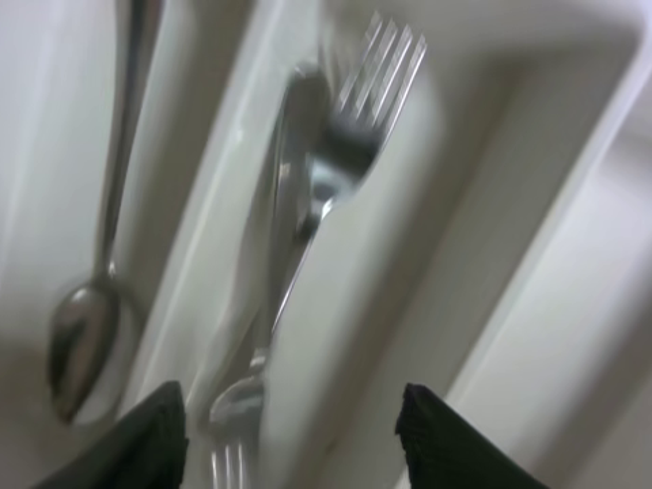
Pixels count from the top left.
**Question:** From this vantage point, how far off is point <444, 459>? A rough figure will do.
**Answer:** Somewhere near 7 centimeters.

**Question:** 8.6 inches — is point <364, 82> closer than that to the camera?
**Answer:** Yes

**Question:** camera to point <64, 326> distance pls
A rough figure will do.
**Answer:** 19 centimeters or so.

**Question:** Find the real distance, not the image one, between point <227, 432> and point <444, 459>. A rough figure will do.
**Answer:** Close to 17 centimeters.

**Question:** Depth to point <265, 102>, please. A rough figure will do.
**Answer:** Depth: 16 centimeters.

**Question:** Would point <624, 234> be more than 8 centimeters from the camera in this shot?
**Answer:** Yes

